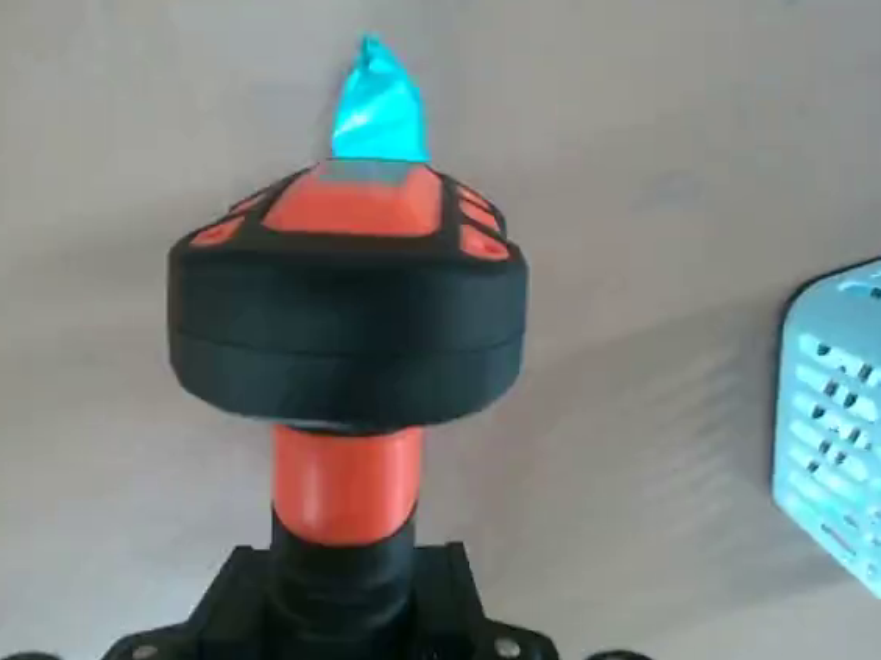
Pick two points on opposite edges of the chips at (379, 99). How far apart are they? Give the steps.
Physical size ≈ 3.1 cm
Endpoints: (339, 99), (421, 99)
Size in pixels = 421 - 339 = 82 px
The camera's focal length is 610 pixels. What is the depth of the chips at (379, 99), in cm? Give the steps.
Depth = focal length · physical size / size in pixels = 610 · 3.1 / 82 = 23.1 cm
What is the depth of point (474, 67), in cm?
26.9
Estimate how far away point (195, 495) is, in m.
0.327
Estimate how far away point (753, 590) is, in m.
0.453
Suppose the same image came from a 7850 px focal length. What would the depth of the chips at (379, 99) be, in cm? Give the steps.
Depth = focal length · physical size / size in pixels = 7850 · 3.1 / 82 = 296.8 cm
